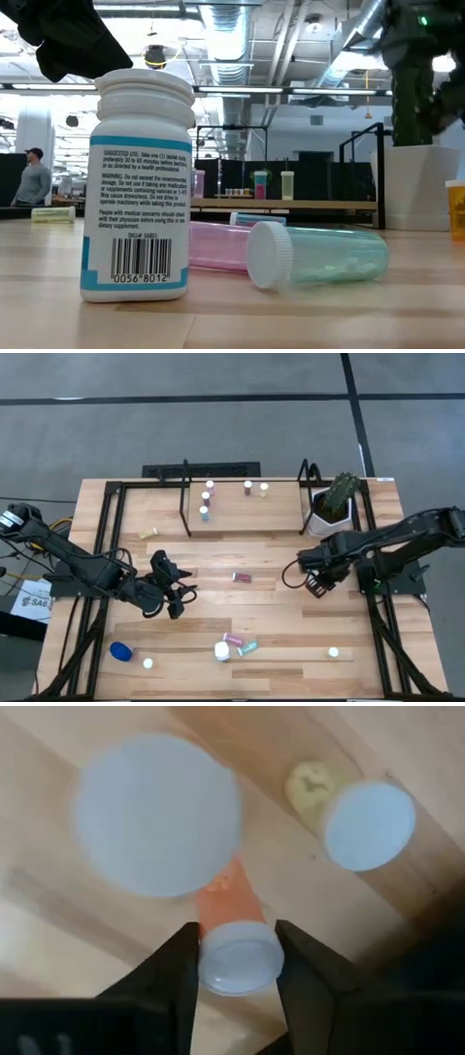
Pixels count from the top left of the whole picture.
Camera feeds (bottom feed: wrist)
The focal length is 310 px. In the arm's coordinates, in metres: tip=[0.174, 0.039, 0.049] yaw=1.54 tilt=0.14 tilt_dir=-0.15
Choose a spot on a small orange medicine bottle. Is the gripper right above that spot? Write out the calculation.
Small orange medicine bottle: pixel (224, 895)
Where the gripper would land: (233, 935)
Gap right in the picture: about -0.003 m
Gap up in the picture: about 0.014 m
Picture right, in the arm's axes = (cos(yaw), sin(yaw)) = (cos(1.54), sin(1.54)) = (0.031, 1.000)
Picture up, in the arm's axes = (-sin(yaw), cos(yaw)) = (-1.000, 0.031)
Move = gap right * picture right + gap up * picture up = -0.003 * (0.031, 1.000) + 0.014 * (-1.000, 0.031) = (-0.014, -0.003) m
Goal = tip + move = (0.174, 0.039) + (-0.014, -0.003) = (0.160, 0.036) m
Length of the move = sqrt((-0.014)^2 + (-0.003)^2) = 0.014 m
Lined up (within 0.02 m)? 0.014 < 0.02, so yes
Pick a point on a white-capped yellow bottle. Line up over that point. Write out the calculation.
White-capped yellow bottle: pixel (366, 824)
Where the gripper would land: (233, 935)
Gap right in the picture: about 0.038 m
Gap up in the picture: about 0.040 m
Picture right, in the arm's axes = (cos(yaw), sin(yaw)) = (cos(1.54), sin(1.54)) = (0.031, 1.000)
Picture up, in the arm's axes = (-sin(yaw), cos(yaw)) = (-1.000, 0.031)
Move = gap right * picture right + gap up * picture up = 0.038 * (0.031, 1.000) + 0.040 * (-1.000, 0.031) = (-0.039, 0.039) m
Goal = tip + move = (0.174, 0.039) + (-0.039, 0.039) = (0.135, 0.078) m
Length of the move = sqrt((-0.039)^2 + 0.039^2) = 0.055 m
Already lined up (within 0.02 m)? 0.055 >= 0.02, so no
